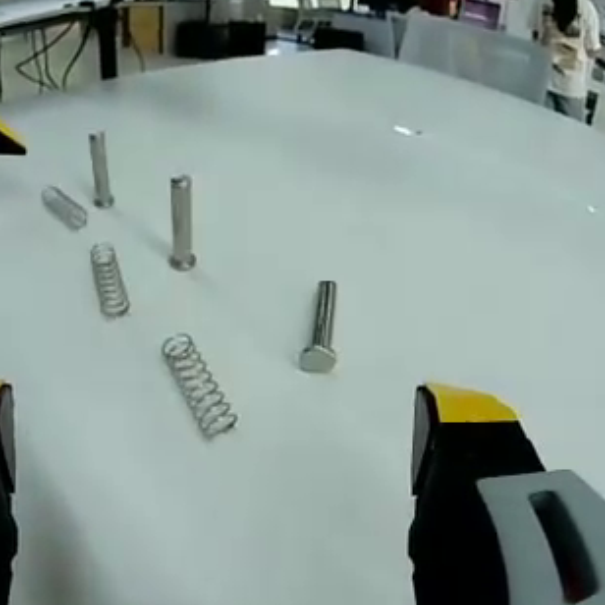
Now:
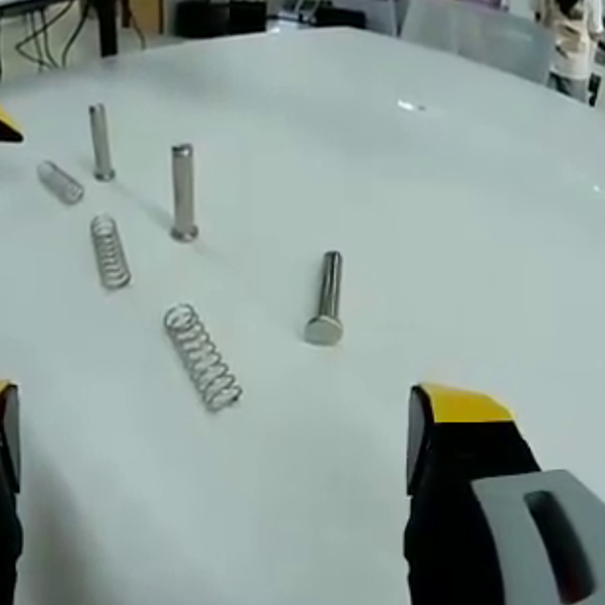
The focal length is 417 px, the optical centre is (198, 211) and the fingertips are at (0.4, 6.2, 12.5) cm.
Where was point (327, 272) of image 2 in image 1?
[322, 300]
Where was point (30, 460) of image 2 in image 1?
[27, 471]
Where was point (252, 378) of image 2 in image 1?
[247, 405]
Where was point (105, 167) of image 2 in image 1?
[104, 195]
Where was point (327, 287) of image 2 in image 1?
[321, 316]
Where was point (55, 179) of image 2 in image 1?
[59, 204]
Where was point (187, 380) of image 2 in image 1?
[184, 407]
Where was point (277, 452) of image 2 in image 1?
[272, 477]
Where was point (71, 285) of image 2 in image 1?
[71, 311]
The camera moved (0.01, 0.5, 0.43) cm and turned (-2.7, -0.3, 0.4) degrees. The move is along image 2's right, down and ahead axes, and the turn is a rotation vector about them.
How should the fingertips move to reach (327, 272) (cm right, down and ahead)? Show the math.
Same point in image 1: (322, 300)
Lens distortion: small
Without the rotation = (322, 300) rotated by (2.7, 0.3, -0.4) degrees = (324, 279)
Shift in y = 279 − 272 = 7 px, too small to triangulate
Depth ≈ 21.2 cm
Right of the camera ≈ 6.8 cm
Down from the camera ≈ 3.2 cm
From the fingertips = (right, down, depth) − fingertips = (6.8, 3.2, 21.2) − (0.4, 6.2, 12.5) = (6.4, -3.0, 8.7) cm
Would closing now pinch that exact spot? no
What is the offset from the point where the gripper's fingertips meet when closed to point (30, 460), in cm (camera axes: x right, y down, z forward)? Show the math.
Same point in image 1: (27, 471)
Lens distortion: too large to triangulate
Depth ≈ 13.1 cm
Right of the camera ≈ -6.5 cm
Down from the camera ≈ 9.7 cm
From the fingertips = (right, down, depth) − fingertips = (-6.5, 9.7, 13.1) − (0.4, 6.2, 12.5) = (-6.9, 3.5, 0.6) cm
Would closing now pinch that exact spot? no
